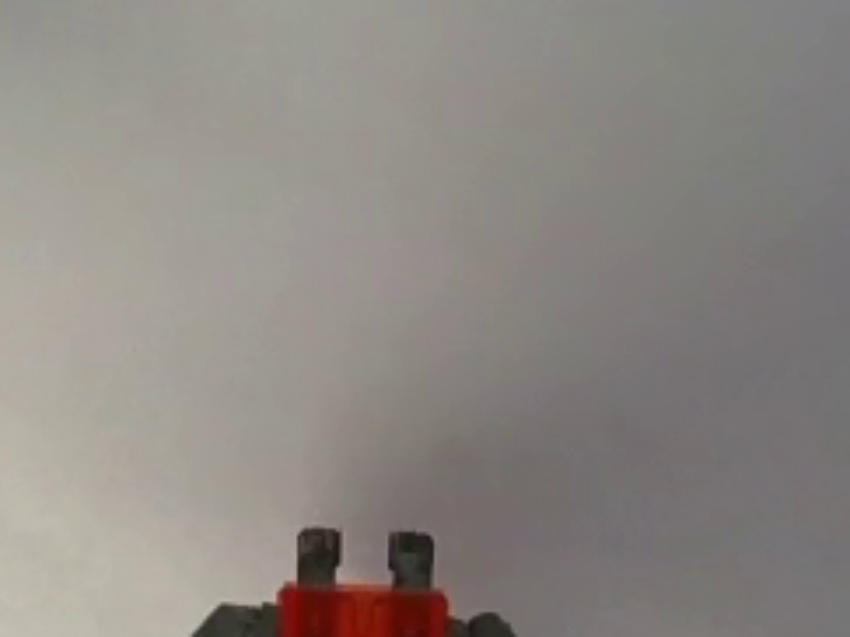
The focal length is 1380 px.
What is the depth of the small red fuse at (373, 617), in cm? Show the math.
Actual size ≈ 1.8 cm
Edge pixels: (281, 617), (449, 617)
Apparent size = 449 - 281 = 168 px
Distance from the camera = focal length * actual size / apparent size = 1380 * 1.8 / 168 = 14.8 cm
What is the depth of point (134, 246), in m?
0.162
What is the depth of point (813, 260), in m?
0.159
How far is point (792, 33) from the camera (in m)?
0.154
